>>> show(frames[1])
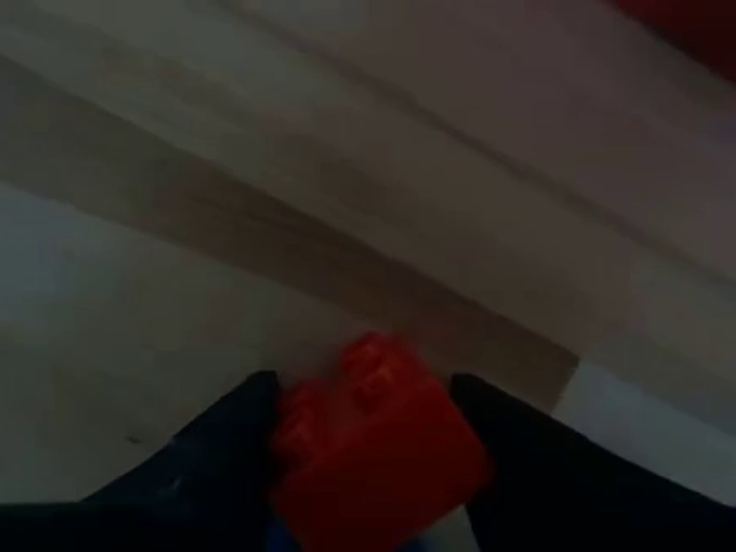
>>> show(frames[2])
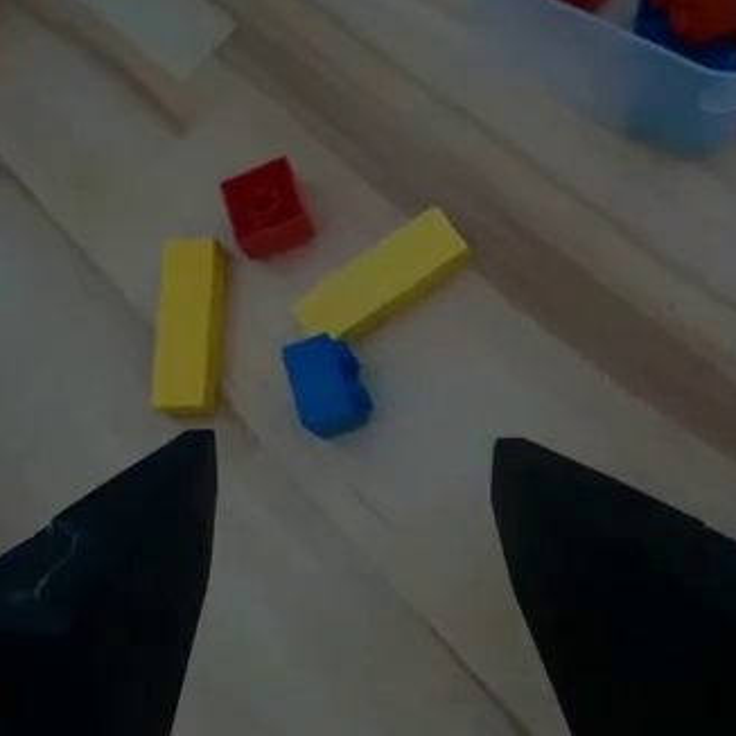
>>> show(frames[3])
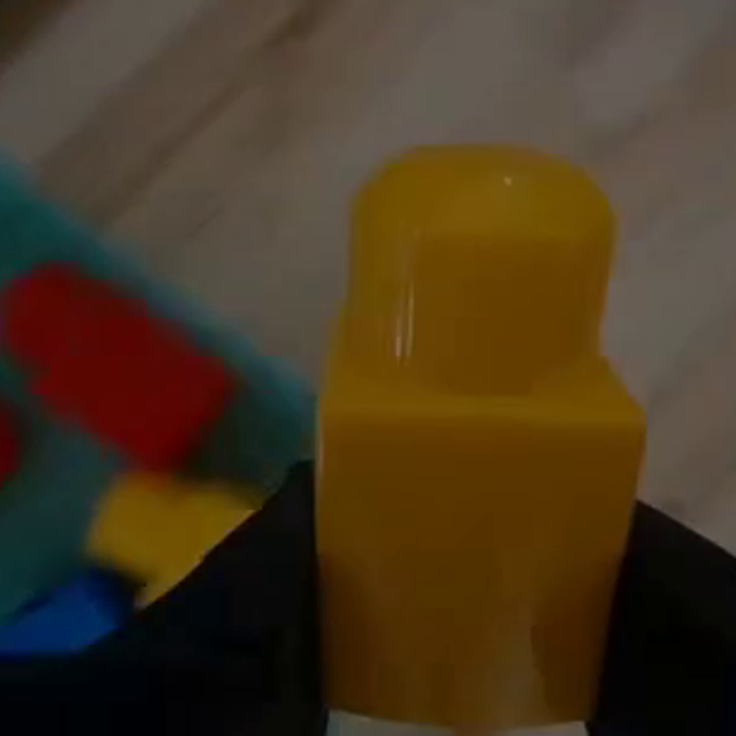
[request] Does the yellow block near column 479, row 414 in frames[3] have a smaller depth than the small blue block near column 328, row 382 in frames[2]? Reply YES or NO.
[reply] YES
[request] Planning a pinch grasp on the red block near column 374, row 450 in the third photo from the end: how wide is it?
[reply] 30 mm
